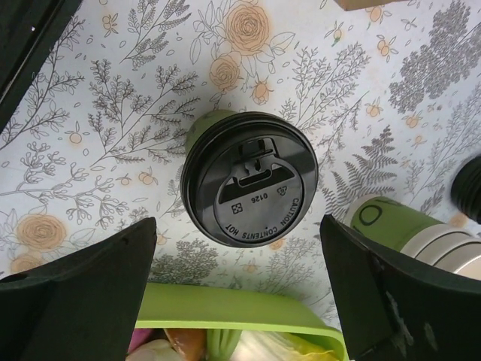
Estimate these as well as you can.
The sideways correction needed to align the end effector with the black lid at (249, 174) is 7 millimeters right.
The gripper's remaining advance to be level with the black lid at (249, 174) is 35 millimeters.
